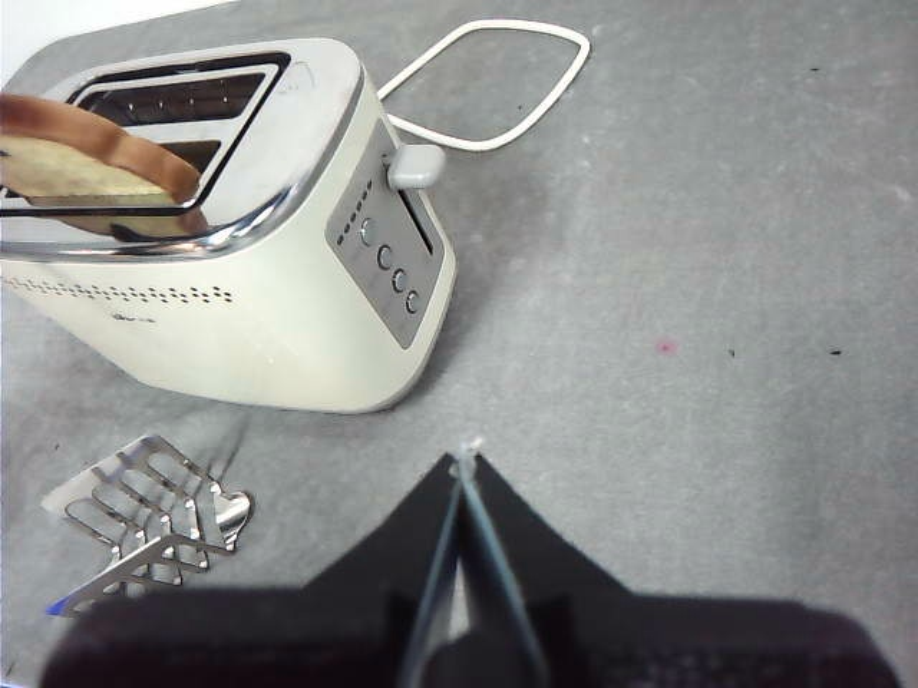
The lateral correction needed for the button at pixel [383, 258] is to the left.
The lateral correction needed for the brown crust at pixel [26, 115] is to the left.
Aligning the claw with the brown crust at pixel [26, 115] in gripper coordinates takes 18.6 cm left and 6.3 cm up.
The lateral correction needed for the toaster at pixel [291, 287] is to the left.
